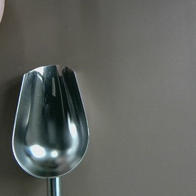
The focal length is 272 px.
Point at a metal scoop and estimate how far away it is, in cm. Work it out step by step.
Pixel: (52, 126)
Opposite edges: (11, 140), (88, 140)
Size in pixels = 88 − 11 = 77 px
Physical size ≈ 9.9 cm
Depth = focal length × physical size / size in pixels = 272 × 9.9 / 77 = 35.0 cm
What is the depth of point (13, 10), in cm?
39.3
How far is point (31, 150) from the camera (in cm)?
35.5
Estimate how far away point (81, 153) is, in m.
0.357
